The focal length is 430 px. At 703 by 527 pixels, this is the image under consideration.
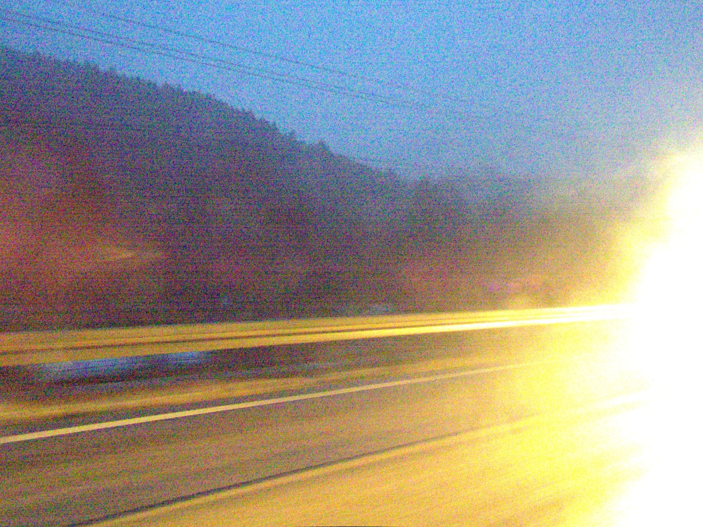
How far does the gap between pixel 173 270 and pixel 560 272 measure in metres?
24.3

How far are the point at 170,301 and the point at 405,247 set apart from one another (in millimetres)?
11996

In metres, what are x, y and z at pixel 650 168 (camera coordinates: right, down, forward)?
(12.03, -3.69, 17.48)

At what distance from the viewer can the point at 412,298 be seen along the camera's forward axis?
23009mm

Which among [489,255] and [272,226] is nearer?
[272,226]

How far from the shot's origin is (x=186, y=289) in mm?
19057

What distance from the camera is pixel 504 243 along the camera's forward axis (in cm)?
3448

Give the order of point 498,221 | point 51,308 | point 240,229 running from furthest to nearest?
point 498,221, point 240,229, point 51,308

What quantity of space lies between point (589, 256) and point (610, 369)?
1141 inches

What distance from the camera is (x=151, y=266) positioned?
678 inches

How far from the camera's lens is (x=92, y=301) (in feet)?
56.2

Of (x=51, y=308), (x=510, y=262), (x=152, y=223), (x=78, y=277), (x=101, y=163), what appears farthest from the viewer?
(x=101, y=163)

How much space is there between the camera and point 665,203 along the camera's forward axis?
18.0m

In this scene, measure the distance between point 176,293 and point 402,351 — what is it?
10.2 meters

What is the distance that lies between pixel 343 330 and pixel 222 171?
1419 cm

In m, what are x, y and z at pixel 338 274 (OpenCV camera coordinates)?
(-1.14, 0.89, 37.44)

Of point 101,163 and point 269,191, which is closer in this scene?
point 269,191

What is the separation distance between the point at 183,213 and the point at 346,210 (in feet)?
74.1

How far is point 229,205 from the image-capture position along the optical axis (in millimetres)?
18260

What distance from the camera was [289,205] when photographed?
19.5 meters

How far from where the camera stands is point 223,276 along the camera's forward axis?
17959 mm

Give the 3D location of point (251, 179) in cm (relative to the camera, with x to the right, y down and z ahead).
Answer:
(-426, -342, 1845)

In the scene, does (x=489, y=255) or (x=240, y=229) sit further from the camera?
(x=489, y=255)
